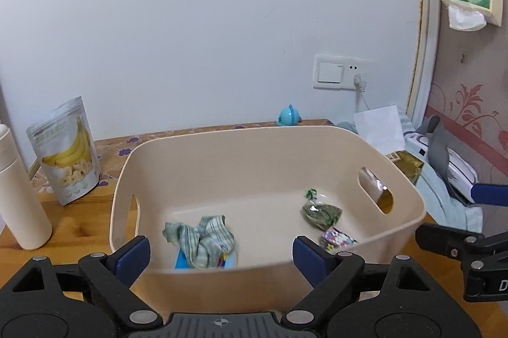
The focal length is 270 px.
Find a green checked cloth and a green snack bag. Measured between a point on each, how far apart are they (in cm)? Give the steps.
Green checked cloth: pixel (201, 244), depth ≈ 27.0 cm
Green snack bag: pixel (322, 215), depth ≈ 32.2 cm
Offset across the image ≈ 15.1 cm
Depth offset = 32.2 − 27.0 = 5.2 cm
Total distance = √(offset across the image² + depth offset²) = √(15.1² + 5.2²) = 16.0 cm
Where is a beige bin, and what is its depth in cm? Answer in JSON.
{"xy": [253, 176], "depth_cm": 37.1}
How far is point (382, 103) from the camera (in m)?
0.69
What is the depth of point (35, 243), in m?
0.31
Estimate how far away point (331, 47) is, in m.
0.57
